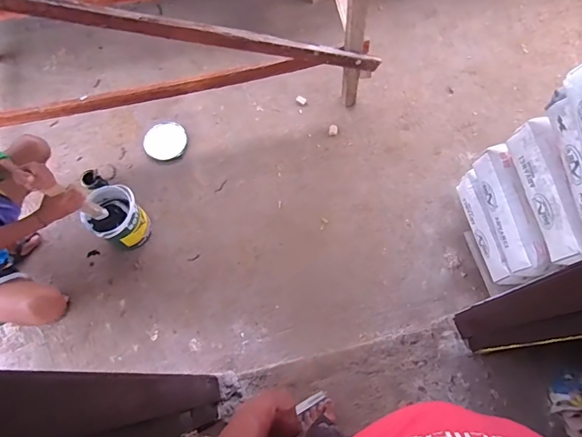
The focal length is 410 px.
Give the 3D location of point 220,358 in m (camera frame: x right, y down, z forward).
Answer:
(-0.243, 0.482, 1.423)

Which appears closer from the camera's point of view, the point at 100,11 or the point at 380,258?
the point at 100,11

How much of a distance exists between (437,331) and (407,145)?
2.445 ft

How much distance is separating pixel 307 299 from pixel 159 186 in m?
0.758

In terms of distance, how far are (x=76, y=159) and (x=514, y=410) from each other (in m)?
1.842

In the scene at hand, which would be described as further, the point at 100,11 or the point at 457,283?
the point at 457,283

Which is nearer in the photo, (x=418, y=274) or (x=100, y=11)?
(x=100, y=11)

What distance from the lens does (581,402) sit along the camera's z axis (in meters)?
1.093

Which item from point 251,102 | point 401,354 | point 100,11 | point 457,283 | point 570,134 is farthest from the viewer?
point 251,102

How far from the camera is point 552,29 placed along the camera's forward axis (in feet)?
6.108

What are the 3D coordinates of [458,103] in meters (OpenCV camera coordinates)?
(0.719, -0.495, 1.773)

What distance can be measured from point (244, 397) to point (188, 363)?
254 mm

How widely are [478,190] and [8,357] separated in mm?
1720

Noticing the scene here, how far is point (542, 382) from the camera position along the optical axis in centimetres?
126.2

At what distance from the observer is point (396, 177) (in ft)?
5.385

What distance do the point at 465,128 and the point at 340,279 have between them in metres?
0.835

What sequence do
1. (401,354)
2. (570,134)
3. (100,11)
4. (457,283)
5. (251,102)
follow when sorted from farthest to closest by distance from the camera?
(251,102) > (457,283) > (401,354) > (100,11) > (570,134)

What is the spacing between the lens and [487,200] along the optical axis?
4.188ft

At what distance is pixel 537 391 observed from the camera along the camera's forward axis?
1.256 meters

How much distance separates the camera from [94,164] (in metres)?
1.718

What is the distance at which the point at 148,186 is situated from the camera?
1693mm

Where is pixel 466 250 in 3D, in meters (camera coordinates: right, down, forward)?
(0.632, 0.114, 1.490)

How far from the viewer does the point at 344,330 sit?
1439 millimetres
